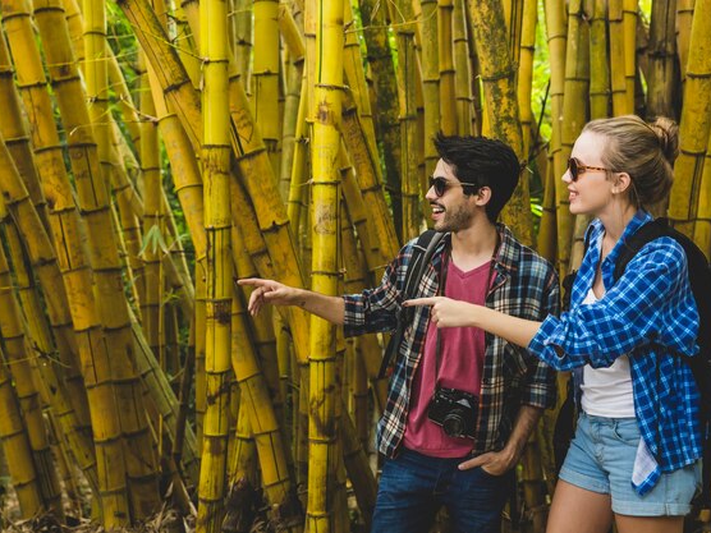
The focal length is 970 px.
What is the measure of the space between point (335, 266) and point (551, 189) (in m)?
1.00

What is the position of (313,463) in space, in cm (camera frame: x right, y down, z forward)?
(-10, 46, 227)

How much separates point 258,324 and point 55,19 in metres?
1.05

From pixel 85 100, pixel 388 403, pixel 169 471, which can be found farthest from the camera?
pixel 169 471

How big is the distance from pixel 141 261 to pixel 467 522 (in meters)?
2.21

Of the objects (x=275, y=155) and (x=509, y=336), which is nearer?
(x=509, y=336)

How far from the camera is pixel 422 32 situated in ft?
8.87

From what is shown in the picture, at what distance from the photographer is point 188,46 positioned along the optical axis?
249cm

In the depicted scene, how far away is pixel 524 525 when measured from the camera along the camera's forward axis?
2.73 metres

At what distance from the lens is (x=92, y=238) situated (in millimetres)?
2852

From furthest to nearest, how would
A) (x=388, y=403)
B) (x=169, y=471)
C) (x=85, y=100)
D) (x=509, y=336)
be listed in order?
1. (x=169, y=471)
2. (x=85, y=100)
3. (x=388, y=403)
4. (x=509, y=336)

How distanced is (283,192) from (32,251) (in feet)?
2.70

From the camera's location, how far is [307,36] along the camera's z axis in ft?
7.59

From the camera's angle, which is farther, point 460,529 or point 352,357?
point 352,357

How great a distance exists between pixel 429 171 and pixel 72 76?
1067 millimetres

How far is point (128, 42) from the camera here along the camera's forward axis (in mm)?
5523

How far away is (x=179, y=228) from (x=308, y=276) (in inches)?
111

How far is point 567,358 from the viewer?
1813 millimetres

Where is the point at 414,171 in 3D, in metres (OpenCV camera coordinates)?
(0.17, -0.27, 2.76)

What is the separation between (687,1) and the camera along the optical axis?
2826mm

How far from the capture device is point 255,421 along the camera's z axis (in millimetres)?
2514

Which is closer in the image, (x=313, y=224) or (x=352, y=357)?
(x=313, y=224)

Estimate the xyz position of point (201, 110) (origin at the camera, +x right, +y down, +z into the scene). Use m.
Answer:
(-0.37, -0.38, 2.35)
